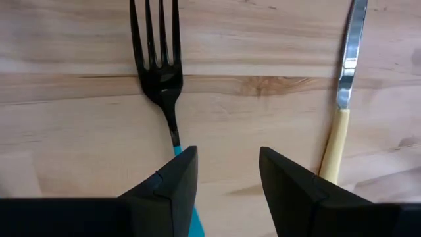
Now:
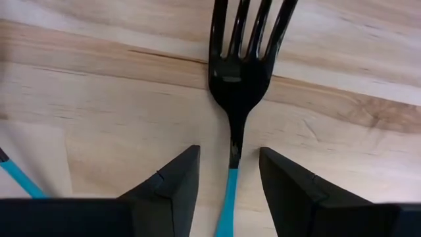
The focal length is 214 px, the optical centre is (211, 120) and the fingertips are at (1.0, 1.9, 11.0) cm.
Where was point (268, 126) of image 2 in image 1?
[192, 111]
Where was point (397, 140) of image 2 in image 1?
[277, 101]
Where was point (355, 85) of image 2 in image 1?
[237, 70]
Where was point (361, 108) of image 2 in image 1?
[247, 84]
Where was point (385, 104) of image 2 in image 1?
[260, 79]
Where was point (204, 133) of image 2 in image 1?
[147, 127]
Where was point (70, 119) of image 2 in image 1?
[36, 142]
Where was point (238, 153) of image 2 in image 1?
[176, 135]
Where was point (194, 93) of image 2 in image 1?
[133, 99]
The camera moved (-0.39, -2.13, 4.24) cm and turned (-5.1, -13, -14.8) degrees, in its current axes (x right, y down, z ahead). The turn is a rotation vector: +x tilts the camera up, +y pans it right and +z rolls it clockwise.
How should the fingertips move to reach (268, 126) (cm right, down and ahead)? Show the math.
In image 1: (192, 111)
Lens distortion: small
Corrected for the turn = (192, 111) rotated by (5.1, 13, 14.8) degrees = (246, 93)
Disparity in y = 93 - 126 = -33 px
Pixels from centre = 93 - 120 = -27 px
Depth = (focal length · move down - pixels from centre · move ahead) / disparity = (214 · (-2.13) - (-27) · 4.24) / (-33) = (-455.82 - (-114.48)) / (-33) = -341.34 / (-33) = 10.3 cm
Right of the camera = (x - centre x) · depth / focal length = (268 - 211) · 10.3 / 214 = 2.7 cm
Down from the camera = (y - centre y) · depth / focal length = (126 - 120) · 10.3 / 214 = 0.3 cm
From the fingertips = (right, down, depth) - fingertips = (2.7, 0.3, 10.3) - (1.0, 1.9, 11.0) = (1.7, -1.6, -0.7) cm
Between the fingers? maybe
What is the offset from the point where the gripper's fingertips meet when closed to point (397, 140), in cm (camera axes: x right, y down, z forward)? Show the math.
In image 1: (277, 101)
Lens distortion: small
Corrected for the turn = (277, 101) rotated by (5.1, 13, 14.8) degrees = (341, 105)
Disparity in x = 341 - 397 = -56 px
Pixels from centre = 341 - 211 = 130 px
Depth = (focal length · move right - pixels from centre · move ahead) / disparity = (214 · (-0.39) - 130 · 4.24) / (-56) = (-83.46 - 551.2) / (-56) = -634.66 / (-56) = 11.3 cm
Right of the camera ≈ 10.0 cm
Down from the camera ≈ 1.1 cm
From the fingertips = (right, down, depth) - fingertips = (10.0, 1.1, 11.3) - (1.0, 1.9, 11.0) = (9.0, -0.8, 0.3) cm
Between the fingers? no
